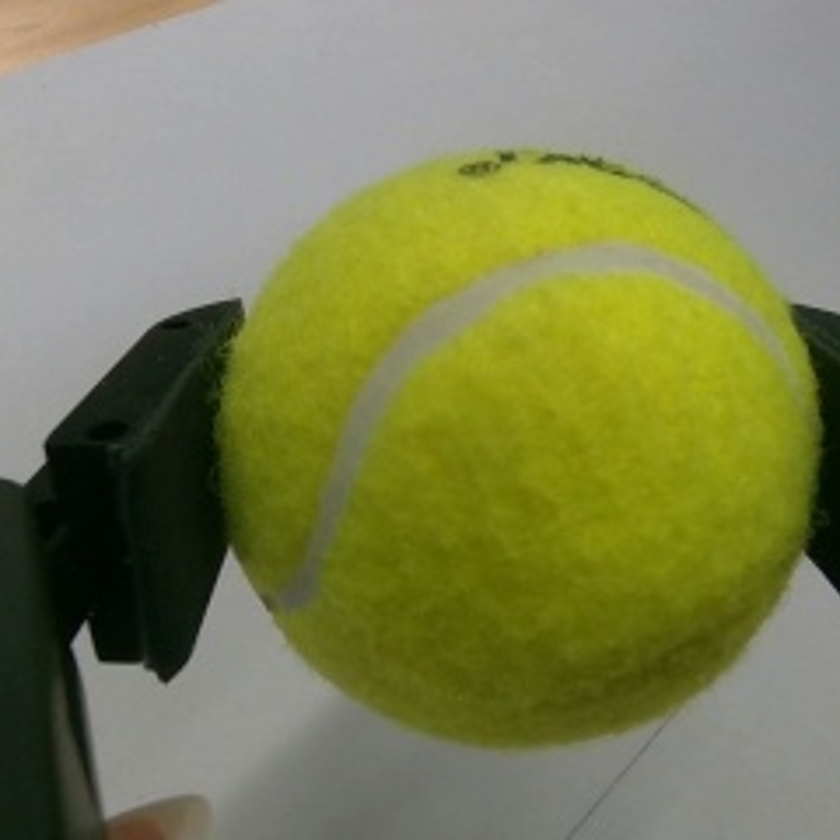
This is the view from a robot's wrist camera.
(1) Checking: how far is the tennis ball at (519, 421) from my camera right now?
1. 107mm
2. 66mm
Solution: 2.
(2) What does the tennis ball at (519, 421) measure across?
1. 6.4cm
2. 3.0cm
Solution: 1.
